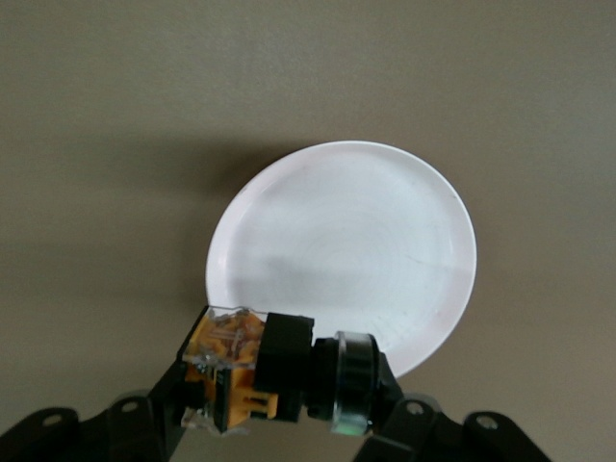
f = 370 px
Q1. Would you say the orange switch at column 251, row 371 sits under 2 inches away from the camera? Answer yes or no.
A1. No.

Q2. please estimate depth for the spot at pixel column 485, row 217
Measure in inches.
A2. 10.6 inches.

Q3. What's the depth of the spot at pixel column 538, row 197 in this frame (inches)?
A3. 10.6 inches.

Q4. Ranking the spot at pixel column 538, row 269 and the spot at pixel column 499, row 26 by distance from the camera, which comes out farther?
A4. The spot at pixel column 538, row 269.

